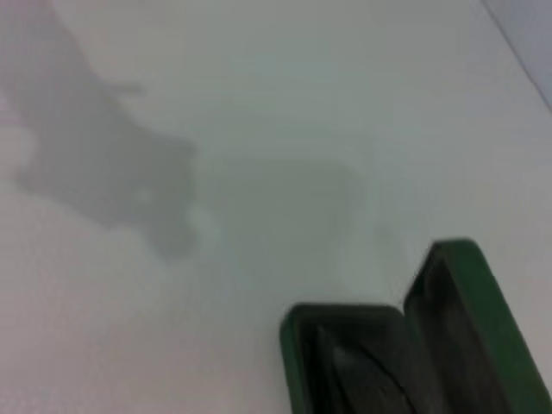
Question: Range to the point at (354, 244)?
Options: 65.9 centimeters | 25.9 centimeters | 41.3 centimeters
Answer: 41.3 centimeters

Question: Okay, the point at (30, 15) versus the point at (454, 176): which one's closer to the camera?
Options: the point at (30, 15) | the point at (454, 176)
Answer: the point at (30, 15)

Question: Work out how far the point at (203, 199) is from the camera's viewpoint.
Options: 20.9 centimeters | 38.9 centimeters | 72.5 centimeters
Answer: 38.9 centimeters

Question: Please tell me the depth of the point at (147, 129) as seen from the camera.
Options: 73.1 centimeters | 238.9 centimeters | 132.2 centimeters | 40.5 centimeters
Answer: 40.5 centimeters

Question: What depth does the camera see the point at (447, 28) at?
Options: 62.3 centimeters | 125.2 centimeters
Answer: 62.3 centimeters

Question: What's the camera depth reading for the point at (158, 212)?
Options: 56.8 centimeters | 37.3 centimeters
Answer: 37.3 centimeters

